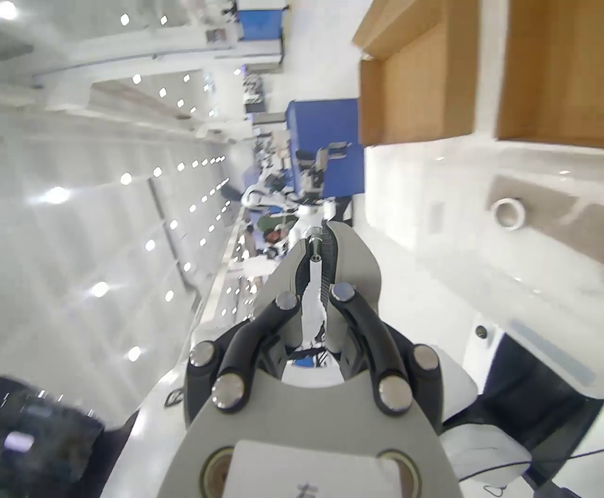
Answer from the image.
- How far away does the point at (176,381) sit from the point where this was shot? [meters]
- 0.346 meters, roughly.
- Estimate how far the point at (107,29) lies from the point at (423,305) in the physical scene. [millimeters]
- They're about 6039 millimeters apart.
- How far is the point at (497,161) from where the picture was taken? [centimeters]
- I'd say 34.8 centimeters.
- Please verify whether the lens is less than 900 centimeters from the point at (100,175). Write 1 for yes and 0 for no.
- 1
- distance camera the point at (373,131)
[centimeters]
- Somewhere near 64.3 centimeters.
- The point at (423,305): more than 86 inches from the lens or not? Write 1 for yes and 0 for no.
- 0
